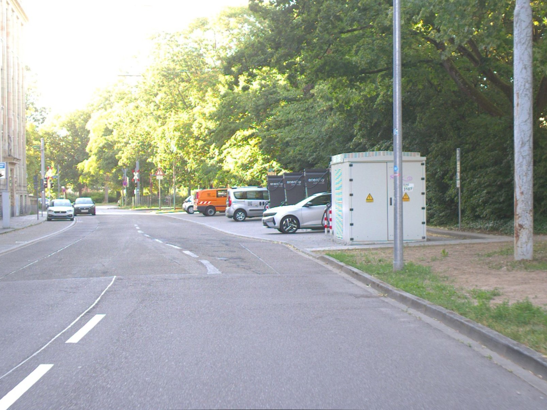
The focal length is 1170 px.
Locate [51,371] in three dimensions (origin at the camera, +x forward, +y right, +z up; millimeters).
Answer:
(9933, -1889, -1410)

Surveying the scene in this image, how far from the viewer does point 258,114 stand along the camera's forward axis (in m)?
74.6

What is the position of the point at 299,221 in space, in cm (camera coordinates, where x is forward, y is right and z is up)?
(4251, 96, -61)

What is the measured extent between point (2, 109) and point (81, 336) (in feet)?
204

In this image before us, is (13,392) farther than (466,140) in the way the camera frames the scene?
No

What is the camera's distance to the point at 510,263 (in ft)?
68.4

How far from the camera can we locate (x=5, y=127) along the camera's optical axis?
72548 millimetres

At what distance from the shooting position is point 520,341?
10.8m

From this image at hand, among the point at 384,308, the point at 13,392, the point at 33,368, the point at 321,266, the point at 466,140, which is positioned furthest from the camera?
the point at 466,140

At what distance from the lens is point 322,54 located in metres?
38.3

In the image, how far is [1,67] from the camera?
2847 inches

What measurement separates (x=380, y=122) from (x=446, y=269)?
81.3 feet

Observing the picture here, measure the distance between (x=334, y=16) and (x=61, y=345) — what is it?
735 inches

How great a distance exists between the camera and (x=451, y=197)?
4163 cm

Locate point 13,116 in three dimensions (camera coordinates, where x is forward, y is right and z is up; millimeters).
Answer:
(76210, -16960, 5718)

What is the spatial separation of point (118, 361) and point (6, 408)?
7.85ft

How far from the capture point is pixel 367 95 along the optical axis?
40598 mm

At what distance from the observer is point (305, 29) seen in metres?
33.9

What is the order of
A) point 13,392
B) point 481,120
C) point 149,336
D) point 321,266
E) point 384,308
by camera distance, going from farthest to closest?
point 481,120
point 321,266
point 384,308
point 149,336
point 13,392

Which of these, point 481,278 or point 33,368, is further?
point 481,278

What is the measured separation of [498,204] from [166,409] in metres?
28.1

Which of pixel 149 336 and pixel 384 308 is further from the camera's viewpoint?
pixel 384 308

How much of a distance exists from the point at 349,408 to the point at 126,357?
320cm
